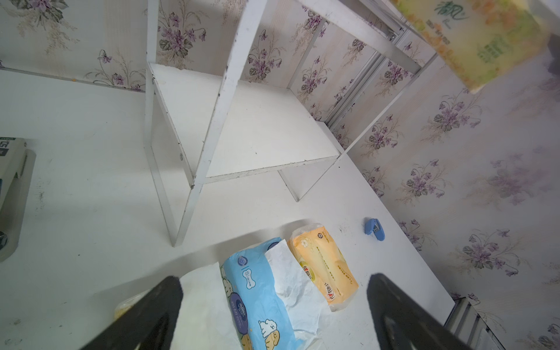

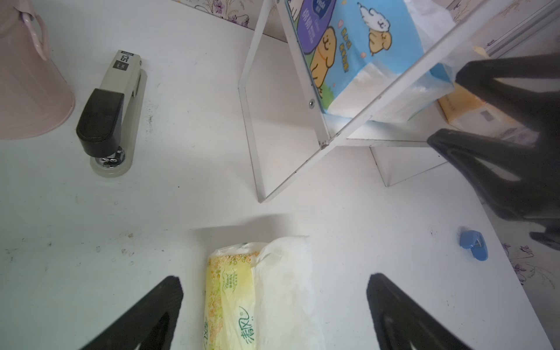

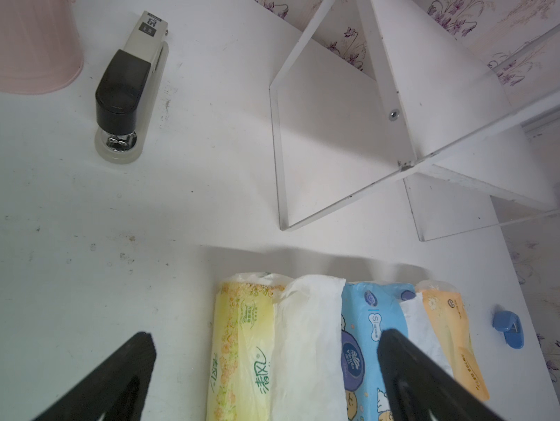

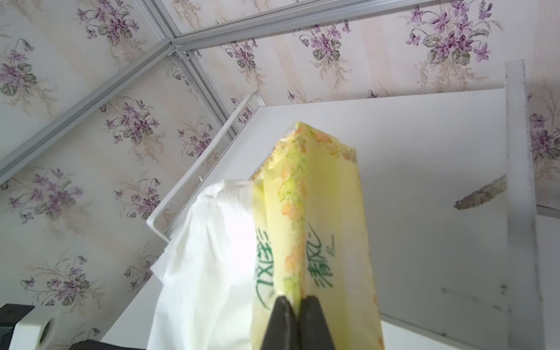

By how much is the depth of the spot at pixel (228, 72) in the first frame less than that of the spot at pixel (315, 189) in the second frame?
0.207 m

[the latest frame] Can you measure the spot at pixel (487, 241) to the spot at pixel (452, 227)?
0.019 m

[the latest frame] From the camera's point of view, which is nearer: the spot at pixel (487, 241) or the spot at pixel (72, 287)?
The spot at pixel (487, 241)

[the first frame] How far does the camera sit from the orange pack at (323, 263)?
0.377 m

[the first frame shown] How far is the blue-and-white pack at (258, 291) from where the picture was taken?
0.263 m

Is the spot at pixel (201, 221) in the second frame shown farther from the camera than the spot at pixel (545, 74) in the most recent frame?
No

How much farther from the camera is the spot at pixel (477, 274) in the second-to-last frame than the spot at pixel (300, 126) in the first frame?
0.118 m

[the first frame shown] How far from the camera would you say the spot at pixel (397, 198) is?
0.731 m

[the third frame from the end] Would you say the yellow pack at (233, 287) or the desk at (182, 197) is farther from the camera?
The desk

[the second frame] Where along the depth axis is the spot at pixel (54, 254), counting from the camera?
0.181 m

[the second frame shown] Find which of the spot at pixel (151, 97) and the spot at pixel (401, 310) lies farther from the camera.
The spot at pixel (151, 97)

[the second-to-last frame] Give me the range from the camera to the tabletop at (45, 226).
0.169 m

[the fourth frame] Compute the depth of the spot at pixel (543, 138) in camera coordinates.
0.424 m

